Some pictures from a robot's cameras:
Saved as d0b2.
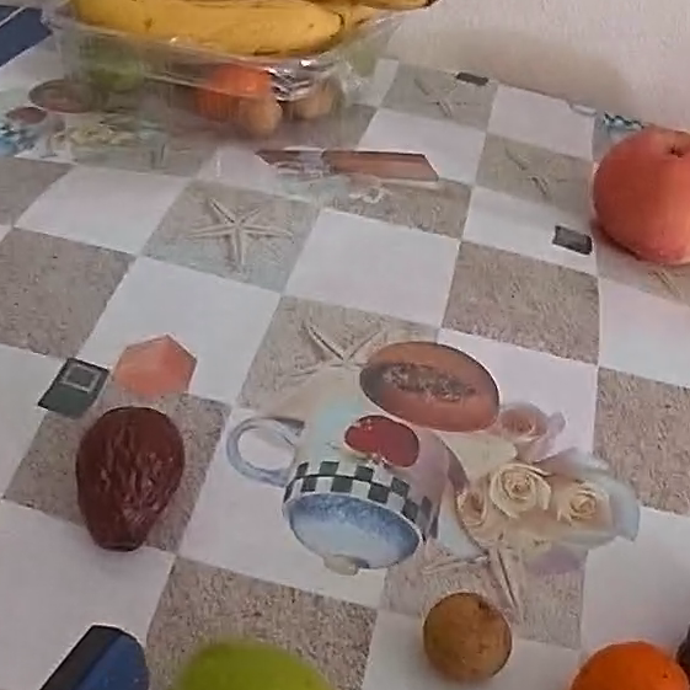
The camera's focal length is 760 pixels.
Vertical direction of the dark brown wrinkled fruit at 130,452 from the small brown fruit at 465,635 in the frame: up
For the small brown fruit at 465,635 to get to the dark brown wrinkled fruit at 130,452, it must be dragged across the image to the left.
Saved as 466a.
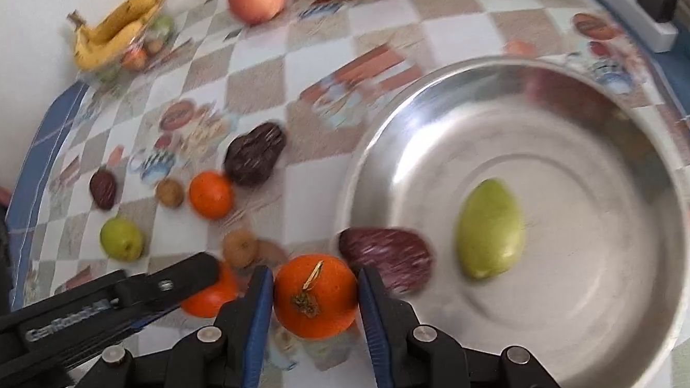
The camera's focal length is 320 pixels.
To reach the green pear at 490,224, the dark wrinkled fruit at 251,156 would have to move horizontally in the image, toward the right.
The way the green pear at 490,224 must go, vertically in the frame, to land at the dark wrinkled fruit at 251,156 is up.
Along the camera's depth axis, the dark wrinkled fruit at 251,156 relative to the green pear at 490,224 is farther.
